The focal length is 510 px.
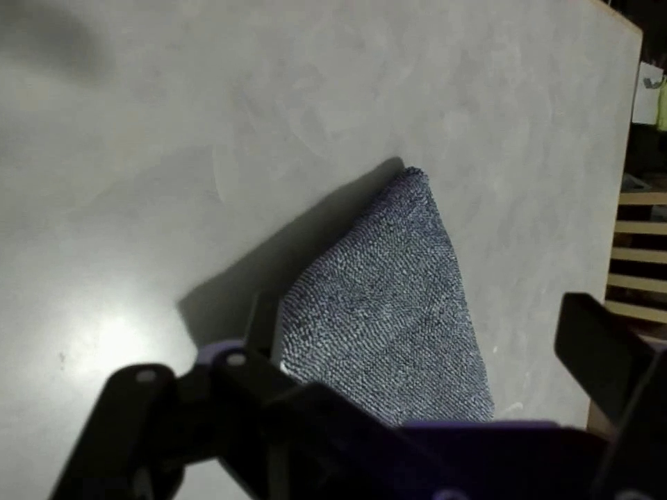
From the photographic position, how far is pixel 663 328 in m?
1.129

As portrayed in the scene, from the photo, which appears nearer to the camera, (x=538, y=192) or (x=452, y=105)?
(x=452, y=105)

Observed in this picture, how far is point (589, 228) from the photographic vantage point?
0.722 m

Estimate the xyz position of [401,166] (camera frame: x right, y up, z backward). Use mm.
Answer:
(53, 65, -398)

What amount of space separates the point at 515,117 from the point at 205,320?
15.27 inches

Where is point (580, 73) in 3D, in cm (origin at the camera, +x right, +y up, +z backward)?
(29.8, 21.2, -61.9)

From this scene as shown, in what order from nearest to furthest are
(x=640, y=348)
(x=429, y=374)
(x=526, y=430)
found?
1. (x=526, y=430)
2. (x=640, y=348)
3. (x=429, y=374)

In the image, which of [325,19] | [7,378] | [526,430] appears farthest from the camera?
[325,19]

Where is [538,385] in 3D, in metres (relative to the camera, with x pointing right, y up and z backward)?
(0.270, -0.178, -0.673)

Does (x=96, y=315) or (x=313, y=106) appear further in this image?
(x=313, y=106)

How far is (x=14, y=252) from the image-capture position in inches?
8.69

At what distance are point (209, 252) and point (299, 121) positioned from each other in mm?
100

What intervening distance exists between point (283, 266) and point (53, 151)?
148mm

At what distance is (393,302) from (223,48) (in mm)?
199

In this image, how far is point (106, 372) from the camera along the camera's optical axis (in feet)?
0.846

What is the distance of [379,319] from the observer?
355 mm

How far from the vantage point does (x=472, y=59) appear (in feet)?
1.471

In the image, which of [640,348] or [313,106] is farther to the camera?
[313,106]

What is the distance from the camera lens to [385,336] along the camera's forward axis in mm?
365

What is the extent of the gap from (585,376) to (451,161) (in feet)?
1.072

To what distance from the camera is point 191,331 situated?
287 millimetres

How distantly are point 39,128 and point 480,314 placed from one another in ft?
1.430

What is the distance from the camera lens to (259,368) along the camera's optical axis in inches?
4.40
